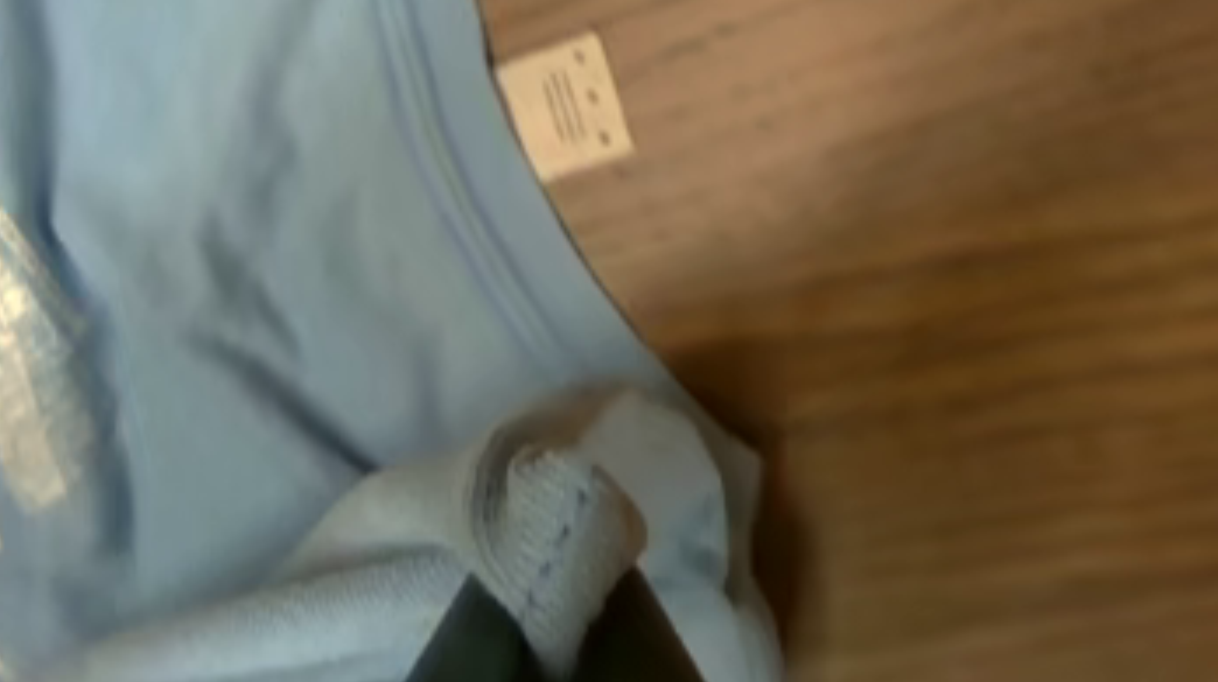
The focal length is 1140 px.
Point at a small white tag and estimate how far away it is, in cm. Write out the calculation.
Location: (558, 92)
Edge pixels: (545, 51), (587, 166)
Size in the image = sqrt((587 - 545)^2 + (166 - 51)^2) = 122 px
Real size ≈ 2.6 cm
Depth = focal length * real size / size in the image = 1140 * 2.6 / 122 = 24.3 cm
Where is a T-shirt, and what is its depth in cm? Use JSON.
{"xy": [8, 239], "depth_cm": 27.4}
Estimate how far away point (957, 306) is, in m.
0.223
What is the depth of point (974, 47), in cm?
21.9
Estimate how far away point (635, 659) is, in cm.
7.1
